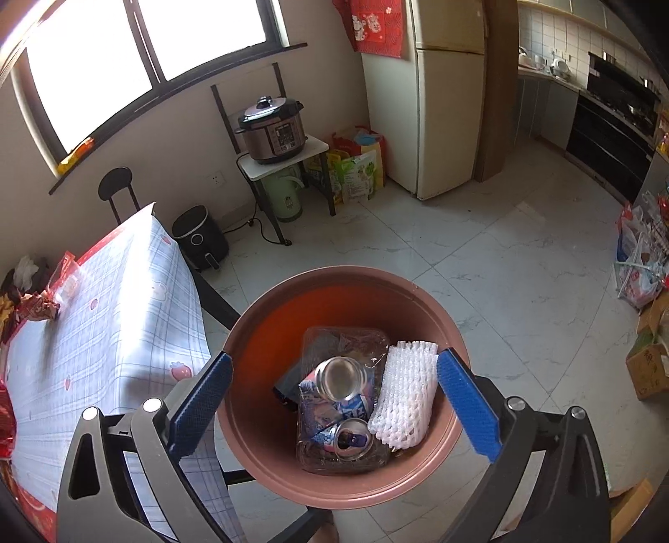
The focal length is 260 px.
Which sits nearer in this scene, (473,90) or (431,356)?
(431,356)

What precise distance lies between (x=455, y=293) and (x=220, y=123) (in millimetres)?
1390

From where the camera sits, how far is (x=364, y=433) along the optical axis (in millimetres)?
242

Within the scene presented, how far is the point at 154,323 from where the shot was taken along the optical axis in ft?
0.831

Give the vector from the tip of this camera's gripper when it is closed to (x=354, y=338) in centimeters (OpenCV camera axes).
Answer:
(2.7, 4.1, 19.6)

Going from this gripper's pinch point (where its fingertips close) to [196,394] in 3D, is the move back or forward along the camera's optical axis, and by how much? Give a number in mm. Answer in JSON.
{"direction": "back", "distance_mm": 53}

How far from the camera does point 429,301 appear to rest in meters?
0.254

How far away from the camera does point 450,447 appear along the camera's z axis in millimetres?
169

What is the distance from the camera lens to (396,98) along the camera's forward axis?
3.290ft

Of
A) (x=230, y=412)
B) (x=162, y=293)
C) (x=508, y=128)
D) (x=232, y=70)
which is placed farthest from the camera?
(x=508, y=128)

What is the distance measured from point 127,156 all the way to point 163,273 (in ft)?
3.624

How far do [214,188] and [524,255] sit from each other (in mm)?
1718

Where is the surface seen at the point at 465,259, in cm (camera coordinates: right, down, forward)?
(62.0, -8.5, 109.3)

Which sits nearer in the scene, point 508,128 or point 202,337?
point 202,337

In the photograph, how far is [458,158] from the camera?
1.210 m

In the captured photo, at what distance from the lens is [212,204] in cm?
136.2

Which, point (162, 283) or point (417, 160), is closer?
point (162, 283)

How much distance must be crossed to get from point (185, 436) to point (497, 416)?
0.330 ft

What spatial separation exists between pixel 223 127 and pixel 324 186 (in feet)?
2.103

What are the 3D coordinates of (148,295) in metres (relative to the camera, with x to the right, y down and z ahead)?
(-0.247, 0.024, 0.280)

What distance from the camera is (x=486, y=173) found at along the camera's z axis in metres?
1.364

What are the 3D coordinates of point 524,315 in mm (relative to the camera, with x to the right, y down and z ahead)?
(825, 163, 875)

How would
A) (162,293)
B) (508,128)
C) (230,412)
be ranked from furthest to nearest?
1. (508,128)
2. (162,293)
3. (230,412)

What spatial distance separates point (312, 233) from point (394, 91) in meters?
0.859

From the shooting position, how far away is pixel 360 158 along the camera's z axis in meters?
1.237

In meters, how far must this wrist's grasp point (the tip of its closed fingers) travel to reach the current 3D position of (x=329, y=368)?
0.160

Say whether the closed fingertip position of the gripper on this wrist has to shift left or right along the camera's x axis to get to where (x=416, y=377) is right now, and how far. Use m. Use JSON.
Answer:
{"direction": "right", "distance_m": 0.084}
